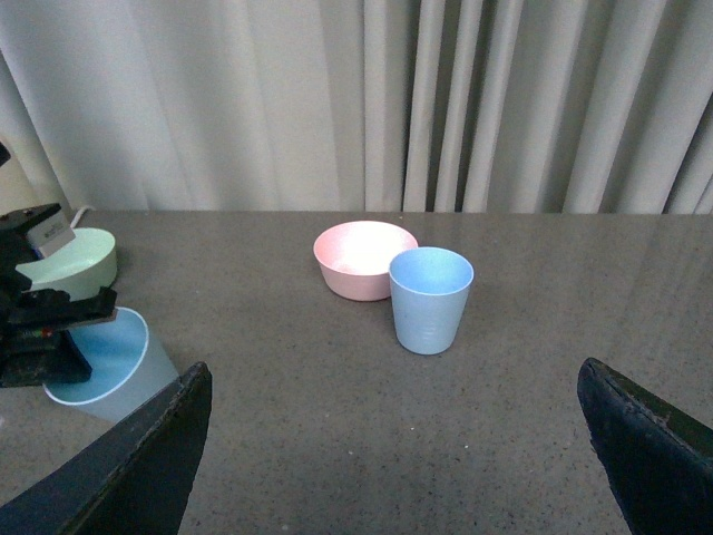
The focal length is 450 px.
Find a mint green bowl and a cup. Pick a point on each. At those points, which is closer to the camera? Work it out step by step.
Mint green bowl: at (93, 268), depth: about 49.8 cm
Cup: at (431, 278), depth: about 44.2 cm
Depths: 44.2 < 49.8
Closer to the camera: cup
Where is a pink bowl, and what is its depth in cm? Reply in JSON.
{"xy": [354, 251], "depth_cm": 56.1}
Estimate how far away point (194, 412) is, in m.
0.089
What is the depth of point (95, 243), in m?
0.564
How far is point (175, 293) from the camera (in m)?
0.514
